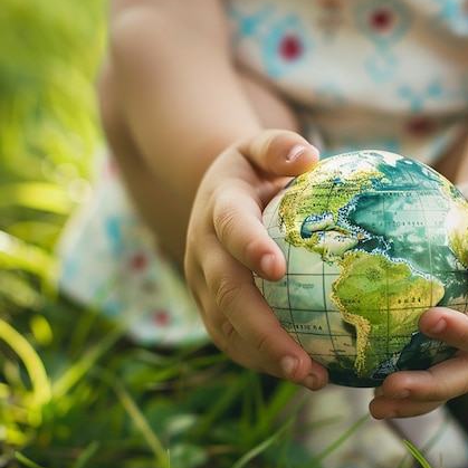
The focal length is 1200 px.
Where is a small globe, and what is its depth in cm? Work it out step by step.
Pixel: (370, 261)
Edge pixels: (356, 384), (383, 152)
Apparent size = √((383 − 356)² + (384 − 152)²) = 234 px
True size ≈ 8.5 cm
Distance = focal length × true size ÷ apparent size = 1200 × 8.5 ÷ 234 = 43.6 cm
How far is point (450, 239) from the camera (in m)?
0.438
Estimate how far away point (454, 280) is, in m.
0.439
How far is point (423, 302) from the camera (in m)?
0.432
